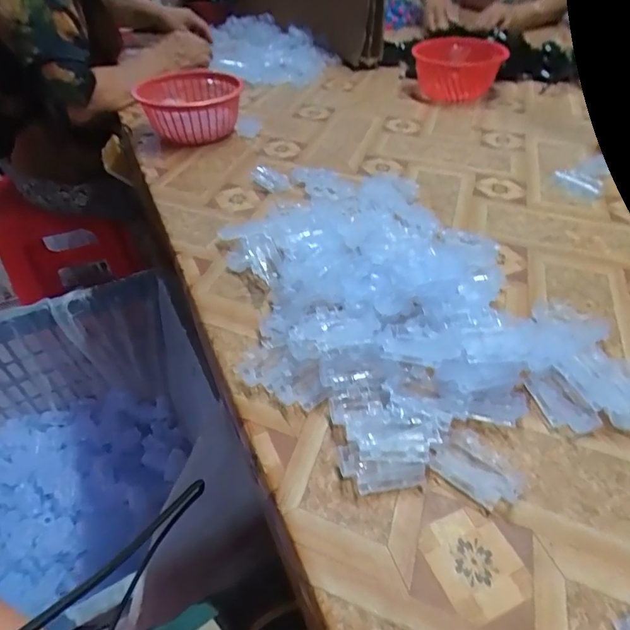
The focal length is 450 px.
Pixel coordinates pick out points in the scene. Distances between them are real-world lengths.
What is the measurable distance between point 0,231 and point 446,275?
1.279 meters

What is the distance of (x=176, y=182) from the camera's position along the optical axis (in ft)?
2.257

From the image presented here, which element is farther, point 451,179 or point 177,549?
point 451,179

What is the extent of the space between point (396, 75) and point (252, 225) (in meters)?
0.653

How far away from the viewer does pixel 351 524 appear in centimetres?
32.1

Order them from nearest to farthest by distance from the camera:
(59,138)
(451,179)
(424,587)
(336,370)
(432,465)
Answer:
(424,587), (432,465), (336,370), (451,179), (59,138)

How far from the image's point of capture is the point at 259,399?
1.320 ft

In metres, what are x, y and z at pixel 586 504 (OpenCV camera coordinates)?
(0.199, 0.139, 0.328)

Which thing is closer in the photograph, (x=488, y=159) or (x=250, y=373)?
(x=250, y=373)

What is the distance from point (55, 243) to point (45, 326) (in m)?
0.612

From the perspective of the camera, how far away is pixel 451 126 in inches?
32.03

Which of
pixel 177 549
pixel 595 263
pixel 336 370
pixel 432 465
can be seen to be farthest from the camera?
pixel 177 549

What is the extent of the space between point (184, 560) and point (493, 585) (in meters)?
0.454

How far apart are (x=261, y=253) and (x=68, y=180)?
865mm

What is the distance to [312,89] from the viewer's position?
0.950 m

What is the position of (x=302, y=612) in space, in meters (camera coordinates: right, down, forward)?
(-0.011, 0.254, 0.381)

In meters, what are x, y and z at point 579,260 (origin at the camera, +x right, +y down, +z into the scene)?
(0.316, -0.065, 0.533)

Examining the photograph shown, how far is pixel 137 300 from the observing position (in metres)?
1.023

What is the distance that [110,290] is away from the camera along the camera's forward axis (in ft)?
3.268

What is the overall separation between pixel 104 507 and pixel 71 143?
2.611ft

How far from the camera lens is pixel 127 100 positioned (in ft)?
2.850

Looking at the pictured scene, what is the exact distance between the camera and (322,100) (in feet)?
2.859

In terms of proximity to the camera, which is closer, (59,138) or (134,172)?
(134,172)
